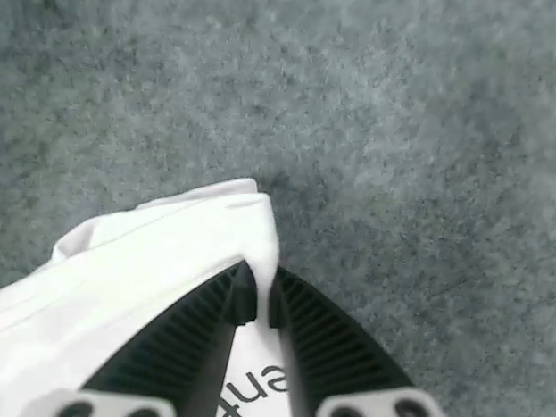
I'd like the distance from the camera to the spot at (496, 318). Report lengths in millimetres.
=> Around 179 millimetres
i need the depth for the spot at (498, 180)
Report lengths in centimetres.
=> Around 17.0 centimetres
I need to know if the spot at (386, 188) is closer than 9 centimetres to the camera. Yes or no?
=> No
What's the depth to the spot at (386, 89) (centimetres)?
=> Around 15.9 centimetres
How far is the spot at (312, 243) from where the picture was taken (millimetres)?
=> Around 164 millimetres
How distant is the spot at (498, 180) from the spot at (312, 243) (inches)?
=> Around 3.3 inches
